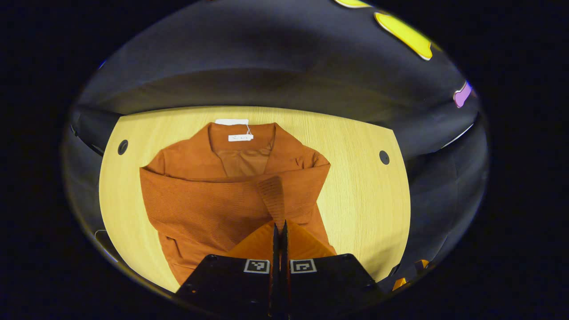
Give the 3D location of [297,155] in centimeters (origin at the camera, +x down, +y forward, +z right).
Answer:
(-1.9, 27.9, 2.9)

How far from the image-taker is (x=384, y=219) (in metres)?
0.29

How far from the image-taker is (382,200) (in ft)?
1.02

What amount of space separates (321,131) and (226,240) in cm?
32.2

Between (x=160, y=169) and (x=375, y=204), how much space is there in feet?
1.67

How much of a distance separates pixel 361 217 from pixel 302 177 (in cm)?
19.1

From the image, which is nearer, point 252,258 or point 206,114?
point 252,258

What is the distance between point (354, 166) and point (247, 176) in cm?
25.3

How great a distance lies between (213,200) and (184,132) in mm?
178

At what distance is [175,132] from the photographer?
23.7cm

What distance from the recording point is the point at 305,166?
0.28m

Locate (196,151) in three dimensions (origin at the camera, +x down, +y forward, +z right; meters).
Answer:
(-0.028, 0.241, -0.169)

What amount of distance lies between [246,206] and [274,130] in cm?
17.6

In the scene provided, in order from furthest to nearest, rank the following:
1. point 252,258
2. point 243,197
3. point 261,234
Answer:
point 243,197
point 261,234
point 252,258

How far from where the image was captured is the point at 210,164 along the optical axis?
0.24 m

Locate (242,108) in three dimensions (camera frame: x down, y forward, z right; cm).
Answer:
(-13.9, 28.4, -8.9)

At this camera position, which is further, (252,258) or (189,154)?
(189,154)

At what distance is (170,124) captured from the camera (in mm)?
239

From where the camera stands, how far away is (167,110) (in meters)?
0.24

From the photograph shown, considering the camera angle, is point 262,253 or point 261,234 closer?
point 262,253

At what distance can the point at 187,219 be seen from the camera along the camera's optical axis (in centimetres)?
18.3

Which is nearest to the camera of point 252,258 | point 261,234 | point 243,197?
point 252,258

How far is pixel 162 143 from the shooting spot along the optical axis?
22.3 cm
